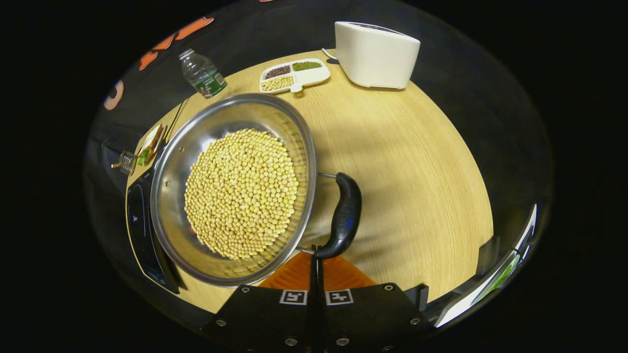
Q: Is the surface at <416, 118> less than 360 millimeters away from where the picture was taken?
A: yes
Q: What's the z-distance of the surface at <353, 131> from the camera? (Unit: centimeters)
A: 18.6 centimeters
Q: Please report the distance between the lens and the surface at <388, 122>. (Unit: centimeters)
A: 18.2 centimeters
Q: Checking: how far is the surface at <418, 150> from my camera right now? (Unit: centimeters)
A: 16.3 centimeters
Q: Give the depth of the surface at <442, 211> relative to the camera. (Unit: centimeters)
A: 13.8 centimeters
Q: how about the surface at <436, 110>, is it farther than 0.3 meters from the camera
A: no
